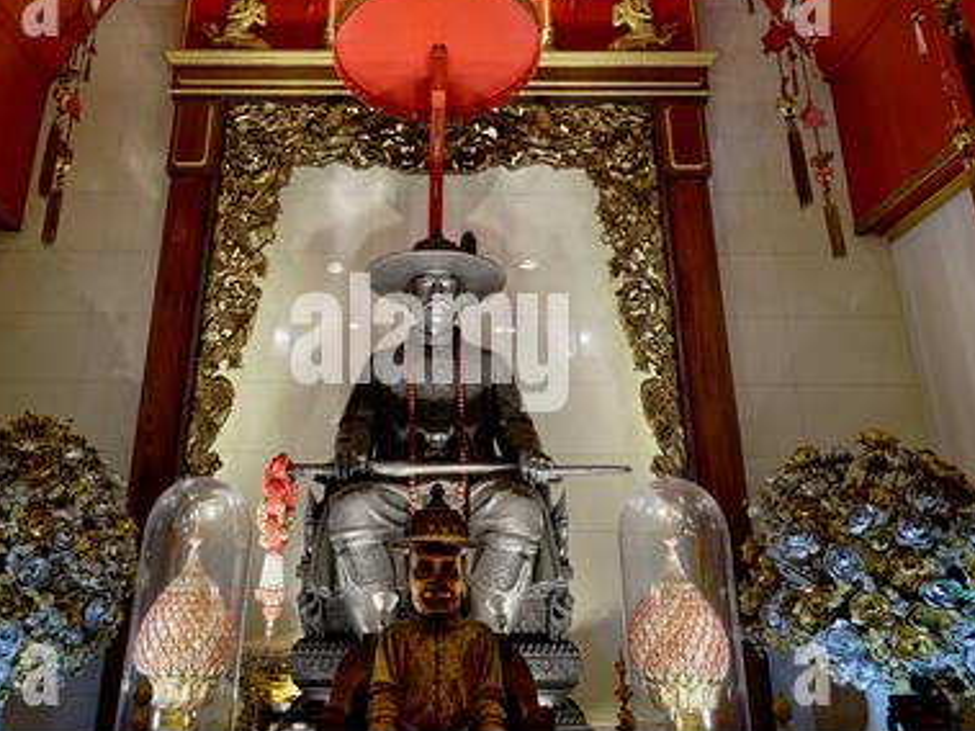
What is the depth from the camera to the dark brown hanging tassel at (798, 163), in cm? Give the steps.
Edges: (791, 119), (807, 207)
Actual span across the view ≈ 27.1 cm
Span in the image = sqrt((807 - 791)^2 + (207 - 119)^2) = 89 px
Focal length ≈ 740 px
Depth = focal length * actual span / span in the image = 740 * 27.1 / 89 = 225.3 cm
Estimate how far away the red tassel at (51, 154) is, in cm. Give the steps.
Edges: (58, 123), (42, 197)
Actual span across the view ≈ 23.6 cm
Span in the image = sqrt((58 - 42)^2 + (197 - 123)^2) = 76 px
Depth = focal length * actual span / span in the image = 740 * 23.6 / 76 = 229.8 cm
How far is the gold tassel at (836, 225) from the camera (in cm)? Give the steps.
Edges: (828, 193), (840, 258)
Actual span across the view ≈ 19.7 cm
Span in the image = sqrt((840 - 828)^2 + (258 - 193)^2) = 66 px
Depth = focal length * actual span / span in the image = 740 * 19.7 / 66 = 220.9 cm
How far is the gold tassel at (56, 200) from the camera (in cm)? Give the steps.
Edges: (65, 142), (46, 245)
Actual span across the view ≈ 32.8 cm
Span in the image = sqrt((65 - 46)^2 + (245 - 142)^2) = 105 px
Depth = focal length * actual span / span in the image = 740 * 32.8 / 105 = 231.2 cm
